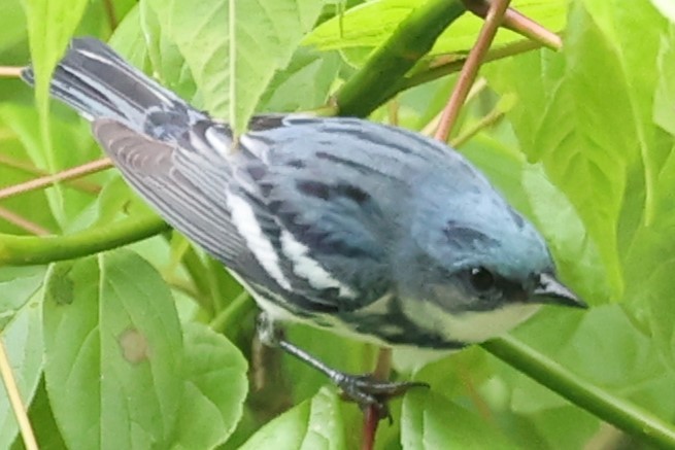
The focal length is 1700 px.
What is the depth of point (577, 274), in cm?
29.2
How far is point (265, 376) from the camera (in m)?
0.35
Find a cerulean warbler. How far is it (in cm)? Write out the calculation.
Location: (324, 215)
Edges: (23, 75), (579, 306)
Apparent size = √((579 − 23)² + (306 − 75)²) = 602 px
True size ≈ 10.8 cm
Distance from the camera = focal length × true size ÷ apparent size = 1700 × 10.8 ÷ 602 = 30.5 cm
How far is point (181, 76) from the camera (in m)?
0.30
